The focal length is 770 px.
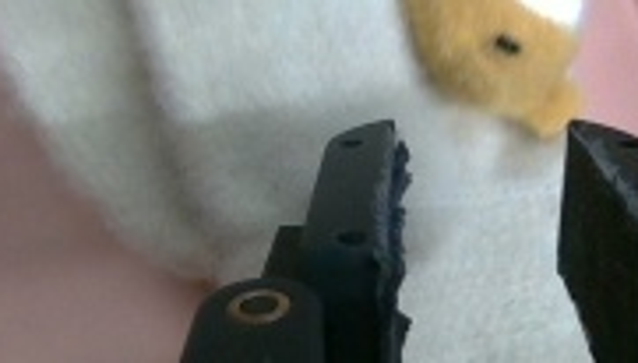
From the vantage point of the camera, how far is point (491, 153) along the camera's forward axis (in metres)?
0.137

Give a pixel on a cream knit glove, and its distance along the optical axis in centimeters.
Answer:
(202, 12), 11.9 centimeters

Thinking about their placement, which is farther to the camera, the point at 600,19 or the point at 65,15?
the point at 600,19

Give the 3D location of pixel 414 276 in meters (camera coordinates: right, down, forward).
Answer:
(0.016, 0.015, 0.123)

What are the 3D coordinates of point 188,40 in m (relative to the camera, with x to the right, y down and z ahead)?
(-0.019, -0.021, 0.118)

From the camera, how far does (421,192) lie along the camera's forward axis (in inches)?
4.98

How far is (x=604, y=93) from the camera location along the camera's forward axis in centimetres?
19.2

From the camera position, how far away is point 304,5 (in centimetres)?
12.4

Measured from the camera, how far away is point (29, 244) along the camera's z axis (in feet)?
0.502

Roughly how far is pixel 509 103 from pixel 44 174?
0.090 metres

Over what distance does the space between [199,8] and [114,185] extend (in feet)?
0.106

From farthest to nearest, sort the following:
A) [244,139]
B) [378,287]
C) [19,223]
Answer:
[19,223] → [244,139] → [378,287]

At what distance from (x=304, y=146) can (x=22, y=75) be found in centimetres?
5.1

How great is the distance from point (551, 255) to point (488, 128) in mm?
26

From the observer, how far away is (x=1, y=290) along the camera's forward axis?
0.496 feet

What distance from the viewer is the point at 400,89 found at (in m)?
0.126

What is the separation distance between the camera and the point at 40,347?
15.3cm

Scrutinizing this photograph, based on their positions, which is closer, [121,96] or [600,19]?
[121,96]
